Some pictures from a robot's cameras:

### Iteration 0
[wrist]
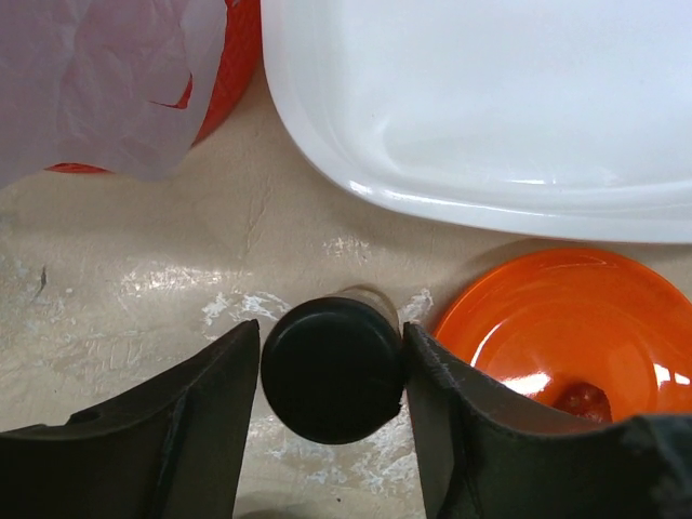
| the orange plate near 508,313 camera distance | 8.3 in. |
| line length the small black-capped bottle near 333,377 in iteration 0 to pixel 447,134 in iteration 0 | 6.1 in. |

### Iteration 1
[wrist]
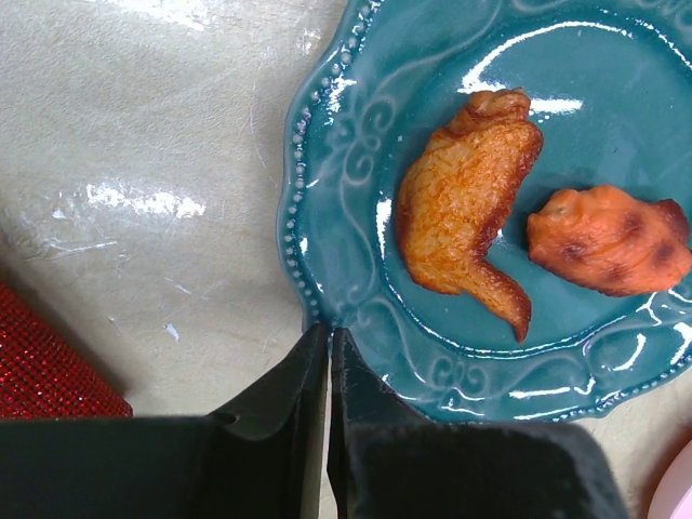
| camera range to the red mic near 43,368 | 5.5 in. |
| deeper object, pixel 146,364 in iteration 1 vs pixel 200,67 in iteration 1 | Pixel 146,364 in iteration 1. |

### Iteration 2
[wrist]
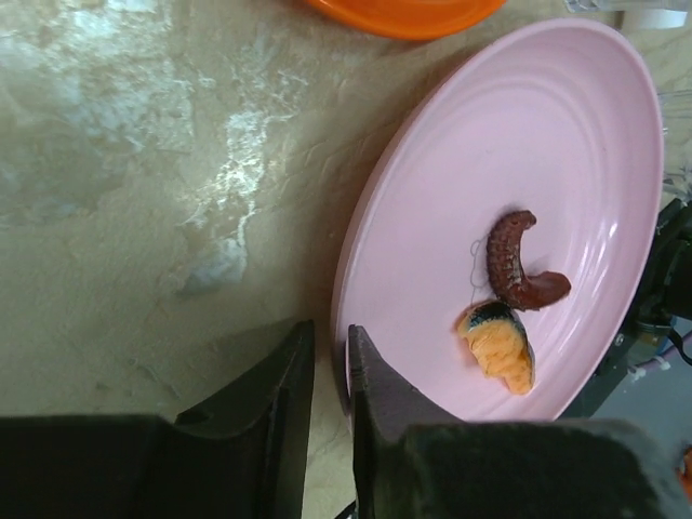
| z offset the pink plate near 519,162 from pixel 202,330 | 2.2 in. |
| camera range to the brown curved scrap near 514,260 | 7.3 in. |

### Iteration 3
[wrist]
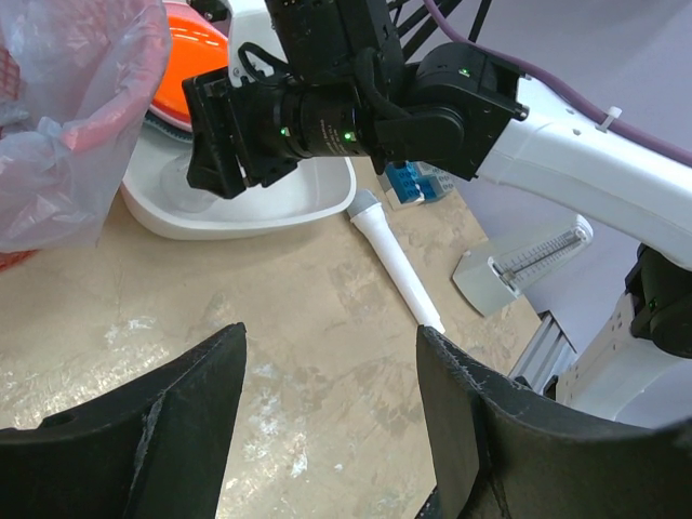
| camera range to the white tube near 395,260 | 23.2 in. |
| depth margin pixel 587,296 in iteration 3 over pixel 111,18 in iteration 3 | 19.7 in. |
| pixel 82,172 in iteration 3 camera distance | 8.3 in. |
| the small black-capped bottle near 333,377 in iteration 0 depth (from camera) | 4.5 in. |
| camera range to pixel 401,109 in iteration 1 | 5.5 in. |
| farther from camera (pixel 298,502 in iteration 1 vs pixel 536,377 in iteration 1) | Pixel 536,377 in iteration 1. |
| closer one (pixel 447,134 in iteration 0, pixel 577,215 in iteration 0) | Pixel 577,215 in iteration 0. |
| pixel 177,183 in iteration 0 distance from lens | 8.7 in. |
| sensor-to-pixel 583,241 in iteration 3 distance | 23.2 in. |
